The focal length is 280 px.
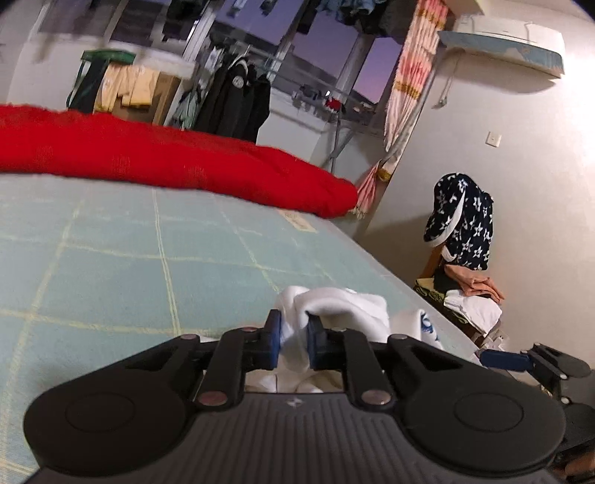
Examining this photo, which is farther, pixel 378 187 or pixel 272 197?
pixel 378 187

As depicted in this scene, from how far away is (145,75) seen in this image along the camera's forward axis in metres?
1.27

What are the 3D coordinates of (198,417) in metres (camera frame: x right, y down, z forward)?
(-0.023, 0.041, 0.058)

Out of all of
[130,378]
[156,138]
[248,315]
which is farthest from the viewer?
[156,138]

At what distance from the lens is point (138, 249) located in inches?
13.55

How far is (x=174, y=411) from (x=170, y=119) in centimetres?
215.2

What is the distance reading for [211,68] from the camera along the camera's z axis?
1707 mm

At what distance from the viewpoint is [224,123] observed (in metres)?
1.31

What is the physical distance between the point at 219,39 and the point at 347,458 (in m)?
1.96

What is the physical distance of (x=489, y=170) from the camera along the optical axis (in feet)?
4.48

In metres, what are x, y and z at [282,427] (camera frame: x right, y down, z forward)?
(-0.002, 0.041, 0.057)

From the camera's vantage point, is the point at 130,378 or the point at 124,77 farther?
the point at 124,77

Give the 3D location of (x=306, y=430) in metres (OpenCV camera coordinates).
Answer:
(0.003, 0.042, 0.056)

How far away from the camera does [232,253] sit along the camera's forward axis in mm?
451

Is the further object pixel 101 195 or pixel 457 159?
pixel 457 159

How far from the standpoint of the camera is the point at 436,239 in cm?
120.0

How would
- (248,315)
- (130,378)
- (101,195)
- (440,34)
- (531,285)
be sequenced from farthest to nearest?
(440,34) → (531,285) → (101,195) → (248,315) → (130,378)

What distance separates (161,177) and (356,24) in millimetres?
2288

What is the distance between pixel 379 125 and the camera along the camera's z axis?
224.7 cm

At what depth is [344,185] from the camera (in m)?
0.97

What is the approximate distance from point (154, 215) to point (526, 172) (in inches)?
71.23

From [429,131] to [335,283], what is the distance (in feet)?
5.92

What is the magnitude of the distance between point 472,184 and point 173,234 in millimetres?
1319
